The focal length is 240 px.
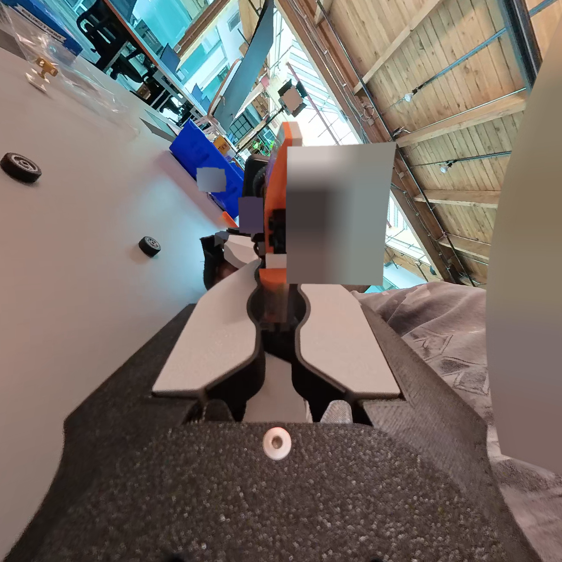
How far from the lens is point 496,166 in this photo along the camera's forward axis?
10.636 ft

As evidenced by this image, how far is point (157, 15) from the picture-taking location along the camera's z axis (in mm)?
4293

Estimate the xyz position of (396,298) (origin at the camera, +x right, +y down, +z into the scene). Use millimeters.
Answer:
(201, 31, 410)

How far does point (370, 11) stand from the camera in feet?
10.788

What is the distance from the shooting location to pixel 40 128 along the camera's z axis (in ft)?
0.808

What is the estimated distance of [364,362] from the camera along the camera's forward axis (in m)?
0.072

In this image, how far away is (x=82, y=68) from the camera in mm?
465

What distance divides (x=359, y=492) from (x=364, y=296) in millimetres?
448

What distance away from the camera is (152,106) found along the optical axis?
11.125 feet

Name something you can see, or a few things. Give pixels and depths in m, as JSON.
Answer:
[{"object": "grey table", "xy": [76, 212], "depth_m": 0.209}]

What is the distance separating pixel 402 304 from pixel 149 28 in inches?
257.82

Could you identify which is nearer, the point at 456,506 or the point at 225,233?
the point at 456,506

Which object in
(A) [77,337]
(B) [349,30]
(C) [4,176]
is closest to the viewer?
(A) [77,337]

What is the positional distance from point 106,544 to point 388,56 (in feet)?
15.289

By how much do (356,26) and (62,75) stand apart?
517.9cm

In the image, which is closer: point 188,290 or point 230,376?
point 230,376

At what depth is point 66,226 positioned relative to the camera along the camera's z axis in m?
0.191

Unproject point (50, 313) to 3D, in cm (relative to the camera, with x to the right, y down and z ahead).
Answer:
(-13.7, 1.9, 14.0)
